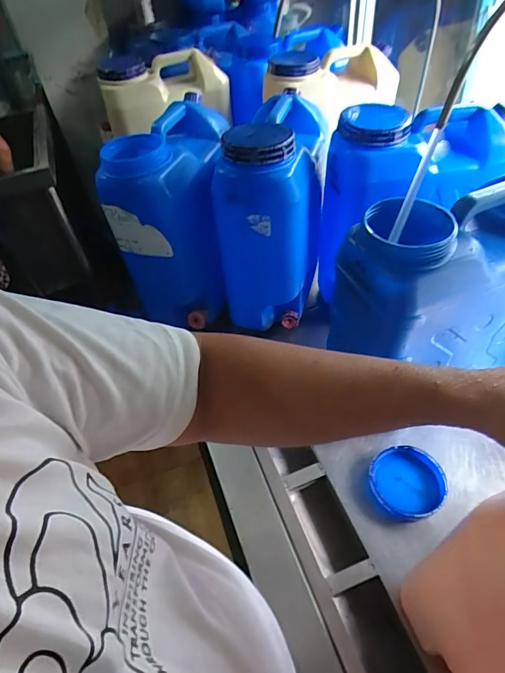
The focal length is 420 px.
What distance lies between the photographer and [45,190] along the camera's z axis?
114.9cm

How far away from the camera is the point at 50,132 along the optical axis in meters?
1.452

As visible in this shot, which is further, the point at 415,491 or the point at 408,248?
the point at 415,491

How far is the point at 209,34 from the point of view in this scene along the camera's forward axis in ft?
4.002

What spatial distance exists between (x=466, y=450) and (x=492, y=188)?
0.452 meters

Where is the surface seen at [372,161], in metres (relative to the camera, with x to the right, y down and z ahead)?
(0.196, -0.287, 0.681)

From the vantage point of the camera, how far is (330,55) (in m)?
0.977

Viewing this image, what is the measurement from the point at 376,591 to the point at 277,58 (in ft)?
3.787

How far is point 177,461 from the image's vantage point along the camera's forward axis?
4.491ft

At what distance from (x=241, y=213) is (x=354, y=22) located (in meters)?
0.960

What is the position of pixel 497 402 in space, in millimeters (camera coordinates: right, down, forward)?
(173, 47, 294)

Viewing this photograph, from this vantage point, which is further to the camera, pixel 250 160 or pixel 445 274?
pixel 250 160

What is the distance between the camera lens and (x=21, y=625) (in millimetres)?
167

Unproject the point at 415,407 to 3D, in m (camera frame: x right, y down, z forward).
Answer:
(0.122, 0.053, 0.311)

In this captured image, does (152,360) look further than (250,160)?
No

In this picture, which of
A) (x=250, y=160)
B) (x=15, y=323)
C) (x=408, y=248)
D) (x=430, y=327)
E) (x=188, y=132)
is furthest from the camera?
(x=188, y=132)

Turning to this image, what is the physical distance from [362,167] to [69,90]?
111.2cm

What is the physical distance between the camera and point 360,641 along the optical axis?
61.3 cm

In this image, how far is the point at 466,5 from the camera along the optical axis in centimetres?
135.1

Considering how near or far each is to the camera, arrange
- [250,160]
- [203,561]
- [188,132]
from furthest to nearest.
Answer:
[188,132] → [250,160] → [203,561]

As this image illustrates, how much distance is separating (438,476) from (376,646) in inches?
10.67

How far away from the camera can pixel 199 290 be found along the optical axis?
0.888 meters

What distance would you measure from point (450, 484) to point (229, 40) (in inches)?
51.44
